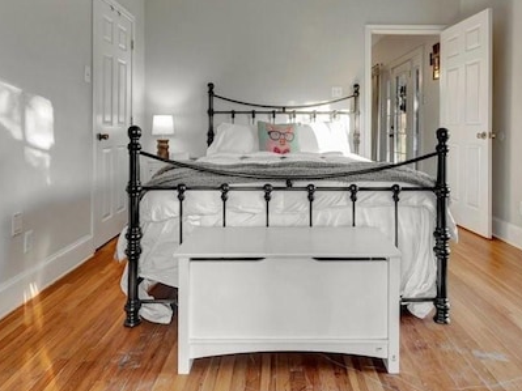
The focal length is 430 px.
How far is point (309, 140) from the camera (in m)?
3.693
